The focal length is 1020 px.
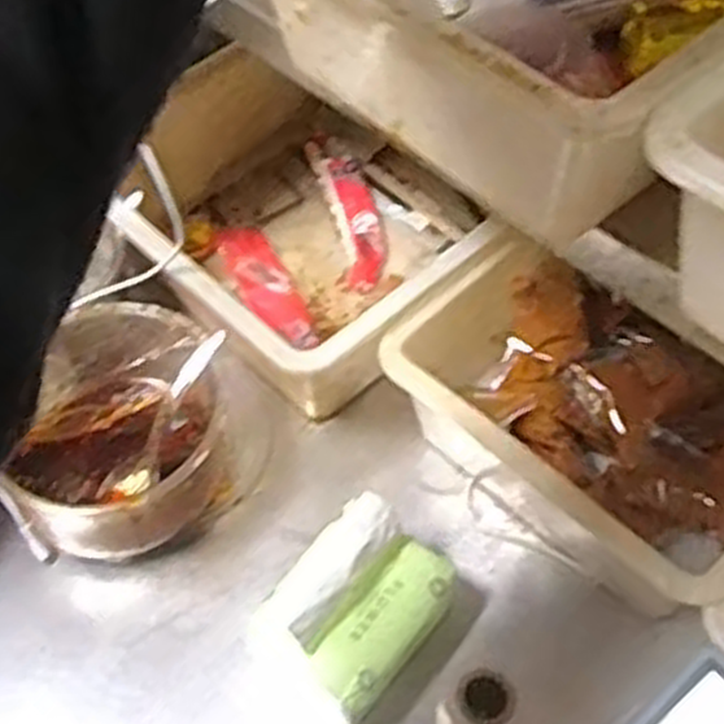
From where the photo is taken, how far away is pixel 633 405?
0.78 m

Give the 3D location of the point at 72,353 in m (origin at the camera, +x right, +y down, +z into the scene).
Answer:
(-0.218, -0.006, 0.760)

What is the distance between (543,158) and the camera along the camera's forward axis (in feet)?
1.56

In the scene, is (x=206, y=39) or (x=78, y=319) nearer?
(x=78, y=319)

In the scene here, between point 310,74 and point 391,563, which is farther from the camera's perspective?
point 391,563

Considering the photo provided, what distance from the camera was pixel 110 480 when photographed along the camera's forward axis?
759 mm

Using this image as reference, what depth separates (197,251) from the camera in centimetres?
92.5

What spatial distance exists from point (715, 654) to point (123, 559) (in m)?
0.41

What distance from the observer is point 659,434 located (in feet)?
2.52

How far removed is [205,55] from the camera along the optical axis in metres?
0.90

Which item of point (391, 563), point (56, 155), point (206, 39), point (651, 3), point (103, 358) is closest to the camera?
point (56, 155)

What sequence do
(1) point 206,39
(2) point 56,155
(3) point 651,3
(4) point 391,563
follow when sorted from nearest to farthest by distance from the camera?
1. (2) point 56,155
2. (3) point 651,3
3. (4) point 391,563
4. (1) point 206,39

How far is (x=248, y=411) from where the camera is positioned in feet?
2.72

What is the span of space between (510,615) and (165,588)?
9.78 inches

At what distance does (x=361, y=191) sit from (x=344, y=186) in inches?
0.67

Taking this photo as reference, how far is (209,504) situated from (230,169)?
34.2 cm

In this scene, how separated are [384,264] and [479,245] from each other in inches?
6.14

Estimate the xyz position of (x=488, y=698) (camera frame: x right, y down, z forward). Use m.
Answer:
(0.077, 0.205, 0.637)

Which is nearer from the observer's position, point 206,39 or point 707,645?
point 707,645

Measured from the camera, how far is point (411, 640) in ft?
2.22

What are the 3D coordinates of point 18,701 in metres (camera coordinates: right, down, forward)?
(-0.233, 0.230, 0.692)

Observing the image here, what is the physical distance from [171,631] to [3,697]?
0.12m

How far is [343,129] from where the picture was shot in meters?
1.00
